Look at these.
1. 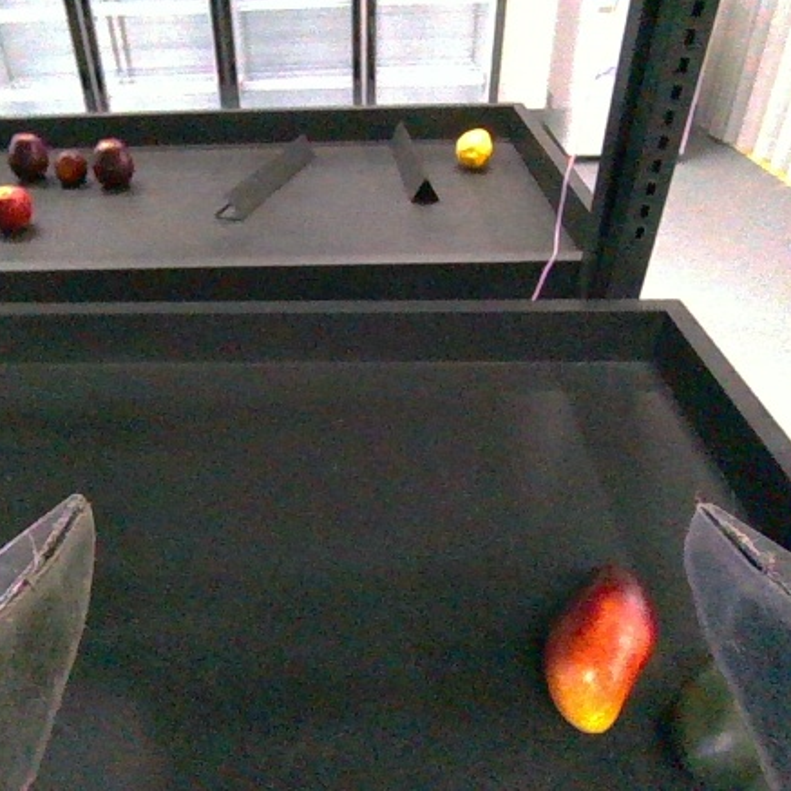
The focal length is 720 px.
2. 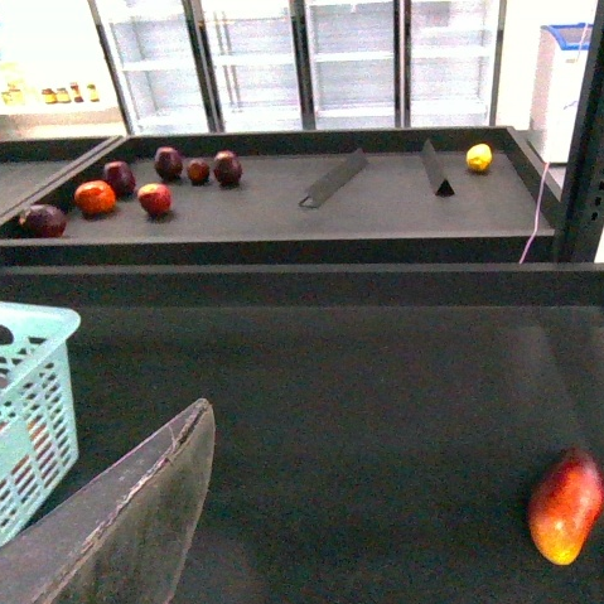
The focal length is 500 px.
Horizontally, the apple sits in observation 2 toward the left.
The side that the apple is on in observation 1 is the left.
